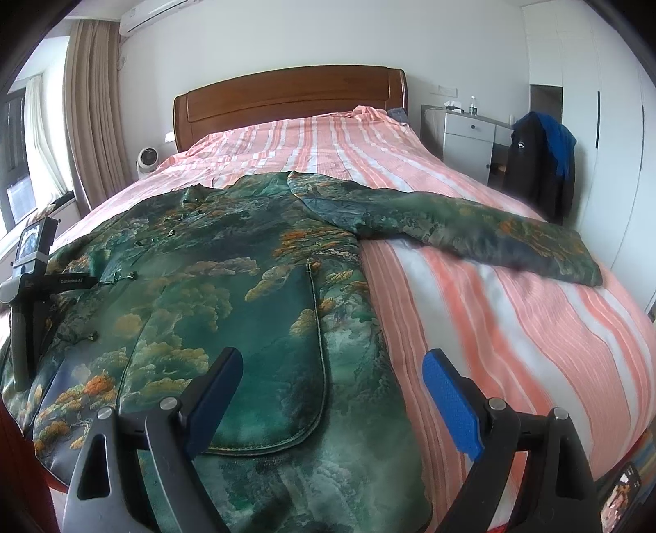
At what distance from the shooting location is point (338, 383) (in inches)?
4.96

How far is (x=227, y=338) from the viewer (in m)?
0.157

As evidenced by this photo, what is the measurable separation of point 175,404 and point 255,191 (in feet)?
1.359

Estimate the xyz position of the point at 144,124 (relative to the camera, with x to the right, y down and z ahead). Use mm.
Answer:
(-1824, -1553, 1603)

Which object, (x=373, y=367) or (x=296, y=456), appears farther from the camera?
(x=373, y=367)

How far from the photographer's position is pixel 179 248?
0.879 ft

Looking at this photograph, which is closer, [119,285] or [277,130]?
[119,285]

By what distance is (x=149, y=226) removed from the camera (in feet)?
1.158

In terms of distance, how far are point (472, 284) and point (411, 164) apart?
560 mm

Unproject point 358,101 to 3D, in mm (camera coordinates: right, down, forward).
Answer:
(220, -1409, 1593)

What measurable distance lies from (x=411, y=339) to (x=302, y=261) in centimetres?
11.4

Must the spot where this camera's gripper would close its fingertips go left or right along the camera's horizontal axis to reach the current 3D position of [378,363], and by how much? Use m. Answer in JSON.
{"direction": "right", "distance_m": 0.025}

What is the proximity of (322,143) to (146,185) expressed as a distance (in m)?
0.933

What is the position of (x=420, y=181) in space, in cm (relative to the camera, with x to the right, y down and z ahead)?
(21.0, -23.5, 52.8)

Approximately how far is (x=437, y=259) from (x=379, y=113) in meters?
1.778

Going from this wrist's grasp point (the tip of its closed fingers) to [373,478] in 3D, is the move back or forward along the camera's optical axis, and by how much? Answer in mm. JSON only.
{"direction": "back", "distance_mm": 44}

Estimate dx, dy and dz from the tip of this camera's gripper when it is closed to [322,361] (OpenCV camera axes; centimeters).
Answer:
(-0.5, 0.9, 1.0)

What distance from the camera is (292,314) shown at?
169 millimetres

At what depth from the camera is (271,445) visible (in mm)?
104

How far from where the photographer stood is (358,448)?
9.8 cm

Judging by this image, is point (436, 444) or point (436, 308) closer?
point (436, 444)

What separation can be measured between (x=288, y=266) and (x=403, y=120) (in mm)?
1904

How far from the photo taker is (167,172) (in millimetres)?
1045

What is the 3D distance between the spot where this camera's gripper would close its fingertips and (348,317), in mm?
36

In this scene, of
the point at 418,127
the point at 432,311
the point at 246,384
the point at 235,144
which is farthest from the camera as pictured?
the point at 418,127

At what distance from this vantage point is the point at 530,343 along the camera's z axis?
16.3cm

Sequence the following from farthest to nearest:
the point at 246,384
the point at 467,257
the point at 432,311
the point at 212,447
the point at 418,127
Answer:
the point at 418,127 > the point at 467,257 > the point at 432,311 > the point at 246,384 > the point at 212,447
